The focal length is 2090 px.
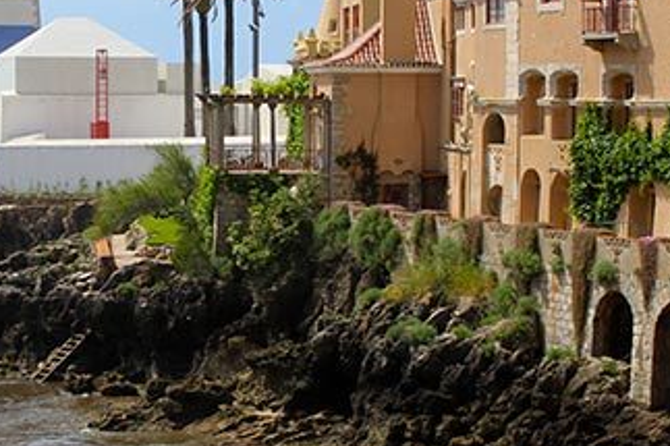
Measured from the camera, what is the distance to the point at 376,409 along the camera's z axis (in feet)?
129

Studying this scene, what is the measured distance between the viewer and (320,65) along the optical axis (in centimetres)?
5236

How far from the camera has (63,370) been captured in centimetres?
4830

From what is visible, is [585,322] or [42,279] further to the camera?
[42,279]

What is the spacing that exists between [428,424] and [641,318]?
4.50 m

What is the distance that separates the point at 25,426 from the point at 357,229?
27.8 ft

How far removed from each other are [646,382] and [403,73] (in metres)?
17.9

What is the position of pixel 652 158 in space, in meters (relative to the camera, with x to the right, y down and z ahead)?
(6.01, -1.22, 39.94)

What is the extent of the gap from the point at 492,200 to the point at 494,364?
32.5 feet

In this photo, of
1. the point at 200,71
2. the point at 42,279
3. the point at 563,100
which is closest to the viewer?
the point at 563,100

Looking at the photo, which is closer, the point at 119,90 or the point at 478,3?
the point at 478,3

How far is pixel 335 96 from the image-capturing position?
51.7m

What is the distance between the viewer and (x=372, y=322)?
42.1 metres

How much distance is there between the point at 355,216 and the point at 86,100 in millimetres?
29055

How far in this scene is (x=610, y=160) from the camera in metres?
41.3

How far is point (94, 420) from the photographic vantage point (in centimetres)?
4361

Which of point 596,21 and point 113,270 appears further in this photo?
point 113,270

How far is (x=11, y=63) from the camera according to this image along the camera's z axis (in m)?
74.1

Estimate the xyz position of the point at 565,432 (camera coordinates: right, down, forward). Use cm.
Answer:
(393, 358, 3592)

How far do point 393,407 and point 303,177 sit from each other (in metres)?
12.7

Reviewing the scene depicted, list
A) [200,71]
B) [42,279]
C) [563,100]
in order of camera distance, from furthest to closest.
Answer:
[200,71] > [42,279] > [563,100]

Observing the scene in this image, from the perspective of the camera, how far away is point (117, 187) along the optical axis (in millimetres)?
61057

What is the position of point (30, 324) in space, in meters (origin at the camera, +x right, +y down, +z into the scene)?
(-7.41, 2.47, 50.49)
